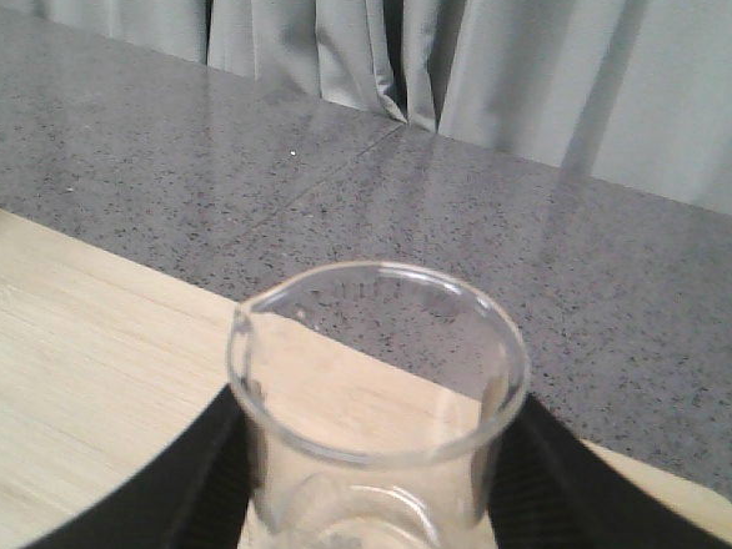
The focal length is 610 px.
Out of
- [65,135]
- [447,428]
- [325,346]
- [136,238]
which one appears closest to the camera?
[325,346]

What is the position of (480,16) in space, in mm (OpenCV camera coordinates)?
(85, -192, 452)

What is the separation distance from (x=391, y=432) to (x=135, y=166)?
0.273 meters

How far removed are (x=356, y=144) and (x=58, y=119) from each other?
0.656 feet

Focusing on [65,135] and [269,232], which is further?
[65,135]

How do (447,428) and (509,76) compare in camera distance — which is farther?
(509,76)

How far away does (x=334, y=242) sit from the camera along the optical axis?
0.320 meters

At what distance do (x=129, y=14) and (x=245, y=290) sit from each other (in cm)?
43.7

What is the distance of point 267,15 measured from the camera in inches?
20.43

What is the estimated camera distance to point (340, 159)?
423 mm

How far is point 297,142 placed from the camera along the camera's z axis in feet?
1.439

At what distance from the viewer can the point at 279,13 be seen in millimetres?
517

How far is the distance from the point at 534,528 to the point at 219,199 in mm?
283

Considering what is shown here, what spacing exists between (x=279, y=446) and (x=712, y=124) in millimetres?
456

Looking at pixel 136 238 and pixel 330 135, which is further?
pixel 330 135

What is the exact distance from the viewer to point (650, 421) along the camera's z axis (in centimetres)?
23.5

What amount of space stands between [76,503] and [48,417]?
0.106 feet

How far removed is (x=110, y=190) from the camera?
1.083 ft

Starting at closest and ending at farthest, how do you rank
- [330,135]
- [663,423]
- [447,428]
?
1. [447,428]
2. [663,423]
3. [330,135]

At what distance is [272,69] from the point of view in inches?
21.44

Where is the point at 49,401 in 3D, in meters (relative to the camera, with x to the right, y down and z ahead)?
(-0.089, 0.036, 0.177)

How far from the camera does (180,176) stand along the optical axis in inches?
14.13

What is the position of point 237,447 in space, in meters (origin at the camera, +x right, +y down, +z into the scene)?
(-0.020, 0.027, 0.098)
